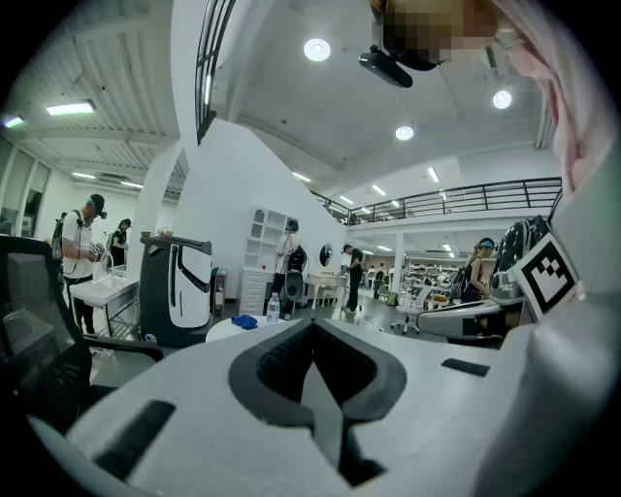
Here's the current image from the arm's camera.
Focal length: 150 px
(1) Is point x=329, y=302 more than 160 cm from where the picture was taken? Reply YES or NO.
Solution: YES
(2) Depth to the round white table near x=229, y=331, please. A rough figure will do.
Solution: 60 cm
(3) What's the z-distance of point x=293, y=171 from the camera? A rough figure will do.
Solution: 765 cm
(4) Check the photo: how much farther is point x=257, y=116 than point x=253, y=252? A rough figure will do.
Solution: 180 cm
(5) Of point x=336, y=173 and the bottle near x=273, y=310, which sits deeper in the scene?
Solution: point x=336, y=173
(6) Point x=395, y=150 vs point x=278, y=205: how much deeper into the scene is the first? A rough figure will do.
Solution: 180 cm
